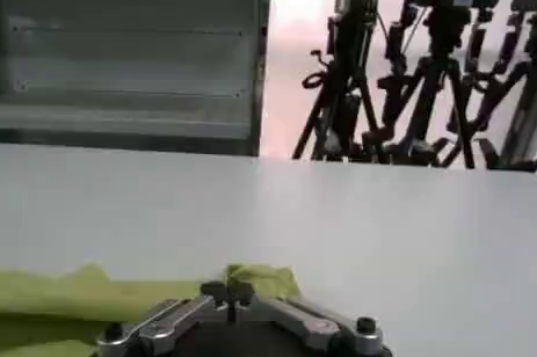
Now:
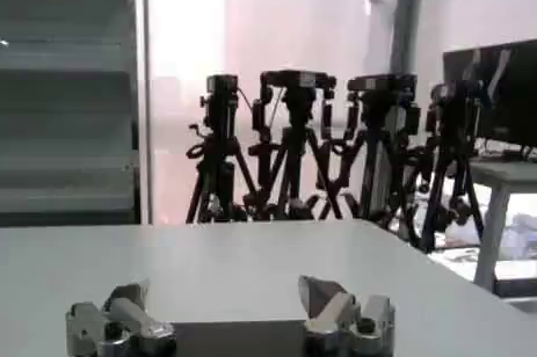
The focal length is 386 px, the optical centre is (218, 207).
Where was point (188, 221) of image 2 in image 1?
[295, 157]
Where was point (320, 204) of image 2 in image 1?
[448, 149]
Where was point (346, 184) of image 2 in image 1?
[483, 128]
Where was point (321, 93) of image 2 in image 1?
[476, 14]
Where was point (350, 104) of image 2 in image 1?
[510, 29]
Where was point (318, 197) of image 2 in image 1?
[447, 141]
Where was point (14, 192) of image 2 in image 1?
[133, 115]
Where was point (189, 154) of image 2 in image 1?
[305, 84]
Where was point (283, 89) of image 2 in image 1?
[427, 10]
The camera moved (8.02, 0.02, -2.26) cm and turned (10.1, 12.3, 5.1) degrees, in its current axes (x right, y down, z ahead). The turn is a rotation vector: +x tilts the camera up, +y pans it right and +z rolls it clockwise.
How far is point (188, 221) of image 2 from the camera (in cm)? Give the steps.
Match in image 1: (295, 157)
Lens distortion: small
With the camera's turn undone = (295, 157) rotated by (-10.1, -12.3, -5.1) degrees = (209, 223)
Disparity in x = 209 - 188 = 21 px
Pixels from centre = 209 - 218 = -9 px
Depth = (focal length * move right - pixels from centre * move ahead) / disparity = (386 * 8.02 - (-9) * (-2.26)) / 21 = (3095.72 - 20.34) / 21 = 3075.38 / 21 = 146.4 cm
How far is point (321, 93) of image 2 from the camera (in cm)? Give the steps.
Match in image 1: (476, 14)
Lens distortion: small
With the camera's turn undone = (476, 14) rotated by (-10.1, -12.3, -5.1) degrees = (346, 93)
Disparity in x = 346 - 321 = 25 px
Pixels from centre = 346 - 218 = 128 px
Depth = (focal length * move right - pixels from centre * move ahead) / disparity = (386 * 8.02 - 128 * (-2.26)) / 25 = (3095.72 - (-289.28)) / 25 = 3385 / 25 = 135.4 cm
